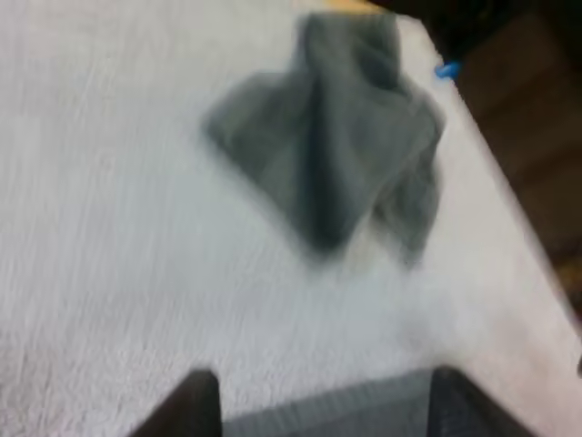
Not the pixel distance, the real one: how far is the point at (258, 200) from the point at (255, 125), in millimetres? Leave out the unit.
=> 48
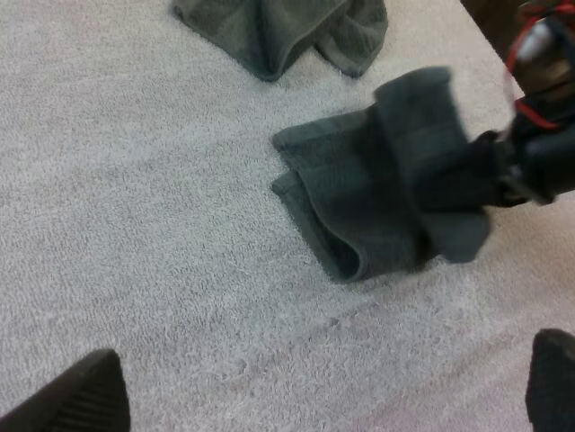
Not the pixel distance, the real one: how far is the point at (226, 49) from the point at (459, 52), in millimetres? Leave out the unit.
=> 298
